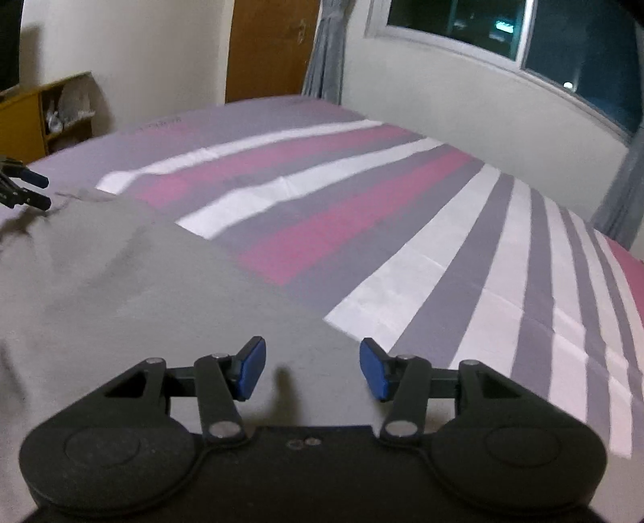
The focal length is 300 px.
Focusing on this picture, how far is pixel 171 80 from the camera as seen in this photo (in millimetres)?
1677

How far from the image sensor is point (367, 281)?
0.848 feet

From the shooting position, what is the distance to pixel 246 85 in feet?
6.214

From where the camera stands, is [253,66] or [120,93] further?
[253,66]

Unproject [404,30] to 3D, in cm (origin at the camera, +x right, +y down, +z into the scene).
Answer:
(53.3, -137.0, 119.3)

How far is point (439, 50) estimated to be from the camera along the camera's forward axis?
1.153 metres

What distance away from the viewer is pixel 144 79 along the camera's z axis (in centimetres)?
150.4

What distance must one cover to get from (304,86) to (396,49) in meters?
0.601

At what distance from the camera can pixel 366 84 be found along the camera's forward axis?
145.4 centimetres

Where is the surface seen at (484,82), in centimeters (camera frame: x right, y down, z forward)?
(89.7, -98.6, 110.1)

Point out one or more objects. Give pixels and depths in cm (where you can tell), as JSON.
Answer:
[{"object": "wooden door", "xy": [267, 48], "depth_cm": 165.3}, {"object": "dark window", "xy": [554, 40]}]

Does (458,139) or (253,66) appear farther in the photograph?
(253,66)

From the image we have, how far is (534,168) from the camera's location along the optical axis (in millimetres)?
1117

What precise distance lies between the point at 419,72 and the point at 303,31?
811mm

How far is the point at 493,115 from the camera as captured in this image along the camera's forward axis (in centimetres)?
114.7

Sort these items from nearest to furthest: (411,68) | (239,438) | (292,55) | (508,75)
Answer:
1. (239,438)
2. (508,75)
3. (411,68)
4. (292,55)

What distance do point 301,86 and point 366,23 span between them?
0.600 m

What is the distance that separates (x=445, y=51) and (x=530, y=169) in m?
0.761
